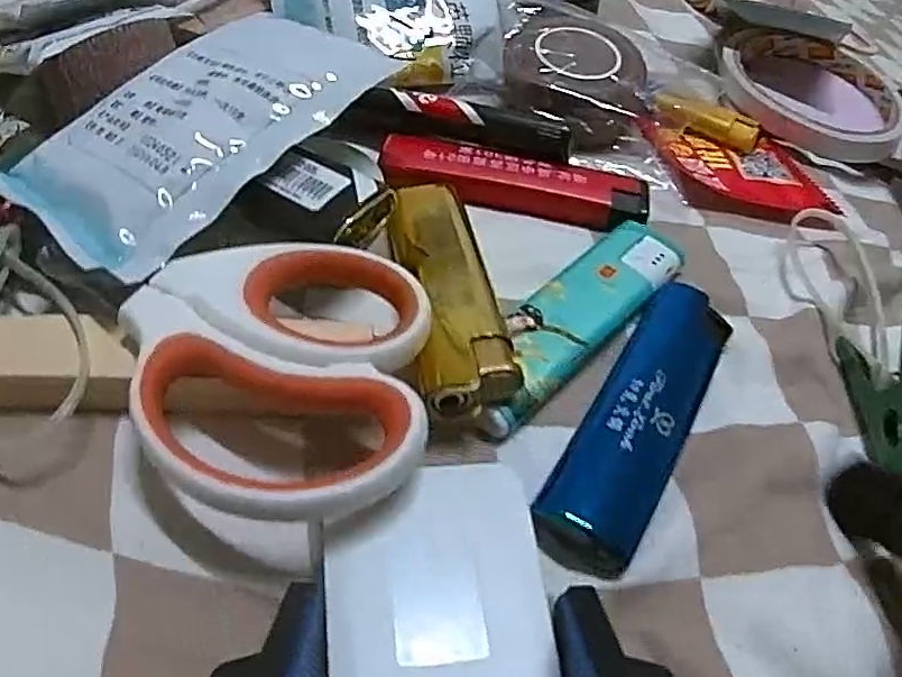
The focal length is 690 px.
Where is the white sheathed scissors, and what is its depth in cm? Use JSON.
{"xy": [203, 318], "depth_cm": 12.9}
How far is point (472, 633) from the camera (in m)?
0.11
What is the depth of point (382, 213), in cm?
15.6
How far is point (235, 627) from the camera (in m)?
0.11
